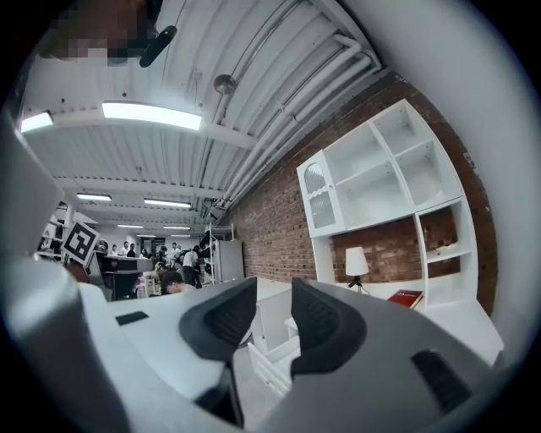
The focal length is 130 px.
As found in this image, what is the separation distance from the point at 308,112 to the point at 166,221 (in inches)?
219.17

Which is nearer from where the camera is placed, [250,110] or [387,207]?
[387,207]

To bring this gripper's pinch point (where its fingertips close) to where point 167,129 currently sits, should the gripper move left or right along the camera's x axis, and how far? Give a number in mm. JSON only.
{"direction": "left", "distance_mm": 1563}

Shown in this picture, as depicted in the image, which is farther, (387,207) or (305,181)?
(305,181)

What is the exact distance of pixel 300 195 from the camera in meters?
1.538

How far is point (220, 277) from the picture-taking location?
2.358 metres

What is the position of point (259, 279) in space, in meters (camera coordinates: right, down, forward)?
(-0.197, 1.088, 2.037)

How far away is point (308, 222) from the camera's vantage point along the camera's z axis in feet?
3.302

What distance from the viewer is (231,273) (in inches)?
98.30

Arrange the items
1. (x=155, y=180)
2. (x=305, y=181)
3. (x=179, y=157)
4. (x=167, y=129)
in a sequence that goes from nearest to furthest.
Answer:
(x=305, y=181) → (x=167, y=129) → (x=179, y=157) → (x=155, y=180)

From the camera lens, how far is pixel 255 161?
202.9 centimetres

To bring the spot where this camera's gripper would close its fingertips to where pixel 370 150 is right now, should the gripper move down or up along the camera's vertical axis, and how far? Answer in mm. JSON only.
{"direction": "up", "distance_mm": 571}

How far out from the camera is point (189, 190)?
2.972 m

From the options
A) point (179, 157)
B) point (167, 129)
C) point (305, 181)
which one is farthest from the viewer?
point (179, 157)

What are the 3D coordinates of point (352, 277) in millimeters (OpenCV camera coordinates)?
(709, 542, 940)

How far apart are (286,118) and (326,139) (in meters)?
0.539

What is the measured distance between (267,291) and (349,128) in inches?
77.74

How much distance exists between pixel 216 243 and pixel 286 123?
2499 millimetres

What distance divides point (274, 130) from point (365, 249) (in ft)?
5.083

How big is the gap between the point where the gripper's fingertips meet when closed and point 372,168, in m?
0.890

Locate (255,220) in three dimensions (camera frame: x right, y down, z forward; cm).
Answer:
(-30.7, 9.1, 246.5)

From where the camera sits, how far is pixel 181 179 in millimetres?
2660

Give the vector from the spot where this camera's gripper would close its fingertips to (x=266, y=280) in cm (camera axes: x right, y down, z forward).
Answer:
(-7.0, 98.3, 180.8)

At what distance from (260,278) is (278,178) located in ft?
5.646

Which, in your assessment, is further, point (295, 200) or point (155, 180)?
point (155, 180)

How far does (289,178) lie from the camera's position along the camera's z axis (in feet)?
5.649

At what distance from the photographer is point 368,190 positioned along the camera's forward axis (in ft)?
2.776
